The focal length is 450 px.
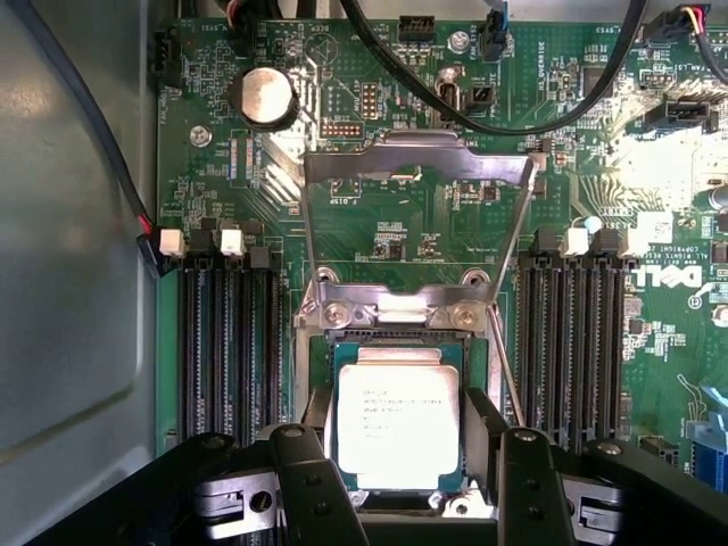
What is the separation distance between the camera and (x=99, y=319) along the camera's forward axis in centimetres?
13.5

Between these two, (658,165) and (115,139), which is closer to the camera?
(115,139)

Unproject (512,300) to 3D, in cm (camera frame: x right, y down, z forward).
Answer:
(5.5, 0.8, 16.4)

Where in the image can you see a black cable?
(501, 129)

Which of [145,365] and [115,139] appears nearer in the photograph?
[115,139]

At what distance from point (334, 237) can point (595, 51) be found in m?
0.118

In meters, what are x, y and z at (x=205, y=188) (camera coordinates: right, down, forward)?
(-0.059, -0.033, 0.165)

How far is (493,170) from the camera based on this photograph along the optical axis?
4.54 inches

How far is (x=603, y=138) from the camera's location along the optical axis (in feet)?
0.537

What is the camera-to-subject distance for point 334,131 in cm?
16.5

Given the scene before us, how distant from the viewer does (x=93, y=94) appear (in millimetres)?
130

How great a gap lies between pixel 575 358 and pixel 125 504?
14.8 cm

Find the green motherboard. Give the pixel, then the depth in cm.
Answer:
(375, 239), 16.5 cm

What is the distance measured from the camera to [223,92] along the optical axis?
0.165 meters

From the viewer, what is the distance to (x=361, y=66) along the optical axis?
16.4cm

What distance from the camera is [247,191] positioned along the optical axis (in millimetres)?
165

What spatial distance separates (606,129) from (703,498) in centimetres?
13.0

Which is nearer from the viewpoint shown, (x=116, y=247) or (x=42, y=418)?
(x=42, y=418)

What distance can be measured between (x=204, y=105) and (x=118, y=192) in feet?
0.153

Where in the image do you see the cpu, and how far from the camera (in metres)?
(398, 424), 0.138 metres

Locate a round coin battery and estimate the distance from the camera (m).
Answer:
(264, 96), 0.160 m
